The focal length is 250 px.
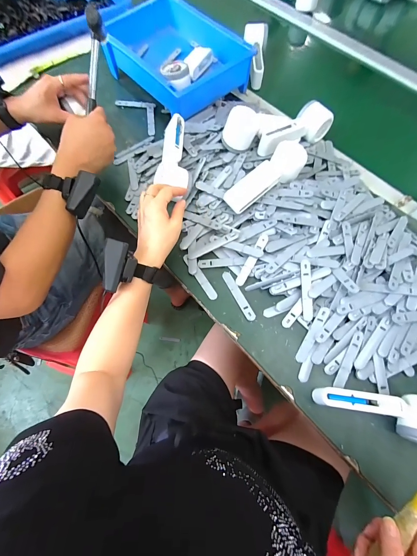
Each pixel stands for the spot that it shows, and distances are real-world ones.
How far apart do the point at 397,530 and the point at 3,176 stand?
149.0 centimetres

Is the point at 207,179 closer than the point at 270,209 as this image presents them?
No

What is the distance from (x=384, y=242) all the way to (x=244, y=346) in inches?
11.73

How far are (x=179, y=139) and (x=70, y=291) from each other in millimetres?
392

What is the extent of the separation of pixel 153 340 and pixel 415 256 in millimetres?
965

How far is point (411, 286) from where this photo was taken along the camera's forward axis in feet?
1.303

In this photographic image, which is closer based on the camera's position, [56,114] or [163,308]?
[56,114]

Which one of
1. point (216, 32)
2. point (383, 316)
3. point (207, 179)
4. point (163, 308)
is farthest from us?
point (163, 308)

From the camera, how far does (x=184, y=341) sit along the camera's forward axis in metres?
1.111

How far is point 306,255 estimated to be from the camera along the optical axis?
0.420 meters

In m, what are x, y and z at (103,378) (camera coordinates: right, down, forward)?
(-0.138, 0.134, 0.306)

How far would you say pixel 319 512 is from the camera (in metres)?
0.415

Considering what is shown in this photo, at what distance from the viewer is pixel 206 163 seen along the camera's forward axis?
510 millimetres

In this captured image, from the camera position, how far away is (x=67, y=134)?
0.435 meters

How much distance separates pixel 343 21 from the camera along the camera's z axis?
0.956 metres

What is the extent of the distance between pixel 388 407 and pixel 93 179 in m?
0.541

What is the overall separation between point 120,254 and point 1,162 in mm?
921

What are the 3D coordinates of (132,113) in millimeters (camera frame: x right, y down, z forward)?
(-182, -379, 622)

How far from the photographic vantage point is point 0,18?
28.23 inches

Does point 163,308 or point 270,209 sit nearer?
point 270,209

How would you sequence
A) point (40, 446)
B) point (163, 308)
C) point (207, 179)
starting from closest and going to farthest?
point (40, 446) < point (207, 179) < point (163, 308)

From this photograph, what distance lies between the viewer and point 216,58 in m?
0.646

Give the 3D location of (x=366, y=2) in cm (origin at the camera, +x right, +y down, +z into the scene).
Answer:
(48.5, -84.4, 88.9)
